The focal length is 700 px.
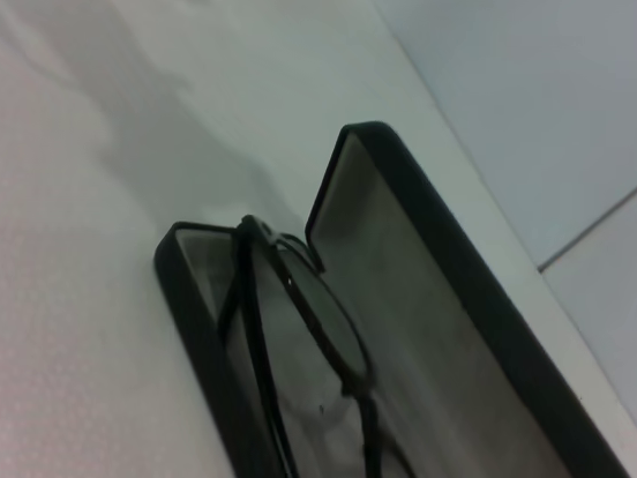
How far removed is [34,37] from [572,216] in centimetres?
31.3

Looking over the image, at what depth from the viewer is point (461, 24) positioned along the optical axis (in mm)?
486

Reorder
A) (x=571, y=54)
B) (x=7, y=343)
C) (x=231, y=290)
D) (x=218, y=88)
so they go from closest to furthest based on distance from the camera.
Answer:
(x=7, y=343)
(x=231, y=290)
(x=218, y=88)
(x=571, y=54)

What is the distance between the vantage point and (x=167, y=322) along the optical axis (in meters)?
0.221

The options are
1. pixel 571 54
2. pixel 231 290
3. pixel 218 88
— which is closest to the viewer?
pixel 231 290

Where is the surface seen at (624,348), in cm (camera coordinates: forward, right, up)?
(40.6, 17.8, -6.3)

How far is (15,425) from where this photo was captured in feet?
0.556

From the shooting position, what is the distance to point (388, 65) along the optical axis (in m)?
0.487

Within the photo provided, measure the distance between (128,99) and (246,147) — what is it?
0.057 m

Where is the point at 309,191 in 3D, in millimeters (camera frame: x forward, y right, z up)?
(326, -4, 22)

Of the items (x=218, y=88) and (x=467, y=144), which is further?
(x=467, y=144)

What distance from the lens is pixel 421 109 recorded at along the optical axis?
0.477m

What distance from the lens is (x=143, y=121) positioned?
0.910 ft

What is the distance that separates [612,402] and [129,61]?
323 millimetres

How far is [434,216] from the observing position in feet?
0.653

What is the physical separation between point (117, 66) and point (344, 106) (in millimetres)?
151

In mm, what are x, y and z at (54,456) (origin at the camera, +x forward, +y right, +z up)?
(171, -63, -52)

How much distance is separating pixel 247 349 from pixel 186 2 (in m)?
0.219

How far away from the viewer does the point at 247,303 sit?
0.222 metres

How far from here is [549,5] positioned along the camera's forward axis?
1.449ft

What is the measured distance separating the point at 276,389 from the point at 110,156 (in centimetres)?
10.5

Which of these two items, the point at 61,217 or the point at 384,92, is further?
the point at 384,92
